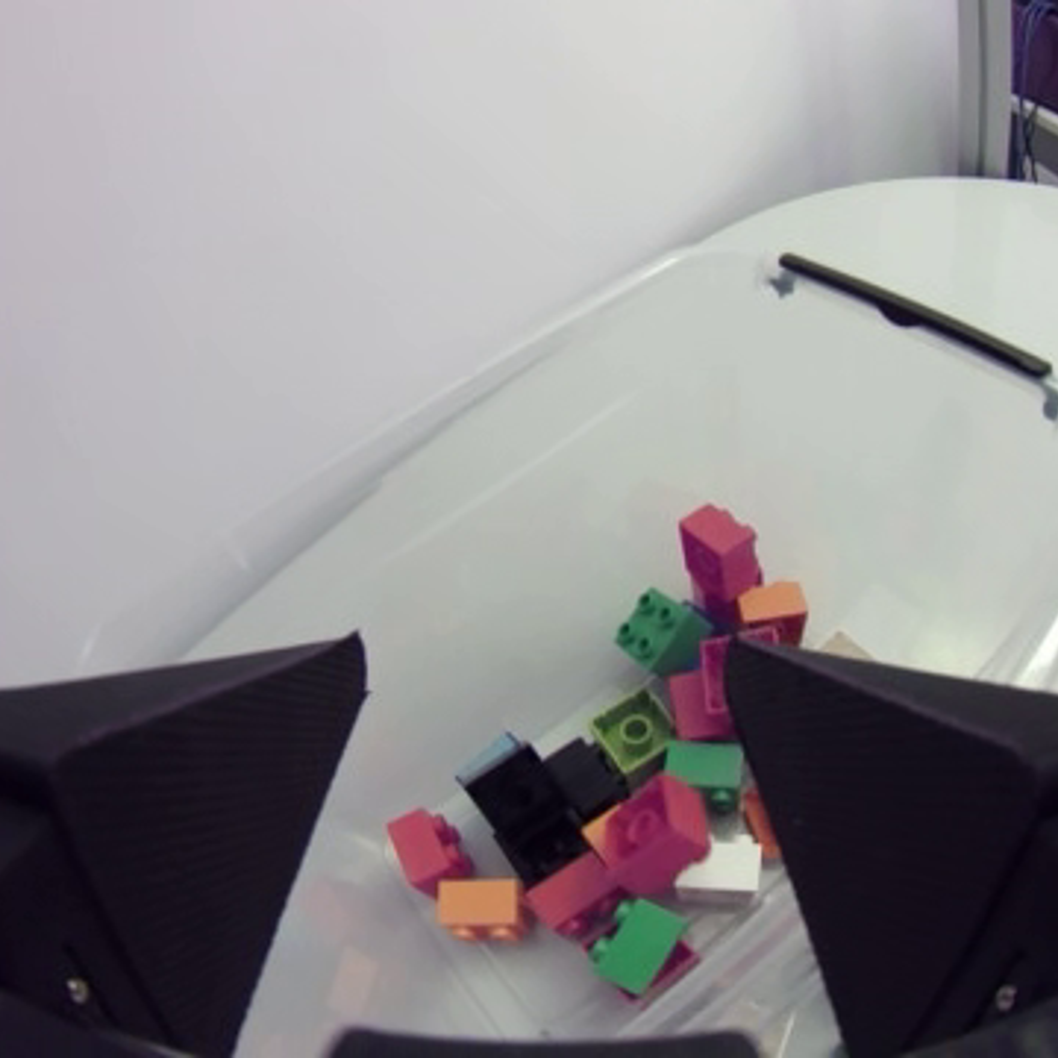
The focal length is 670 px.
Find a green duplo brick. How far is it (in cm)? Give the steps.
Pixel: (665, 630)
Endpoints: (631, 615), (698, 657)
Size in pixels = √((698 - 631)² + (657 - 615)²) = 79 px
True size ≈ 3.6 cm
Distance = focal length × true size / size in pixels = 670 × 3.6 / 79 = 30.5 cm
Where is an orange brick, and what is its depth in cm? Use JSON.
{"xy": [483, 900], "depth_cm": 22.0}
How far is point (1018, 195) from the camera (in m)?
0.600
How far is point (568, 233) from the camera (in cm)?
52.4
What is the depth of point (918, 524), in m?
0.224
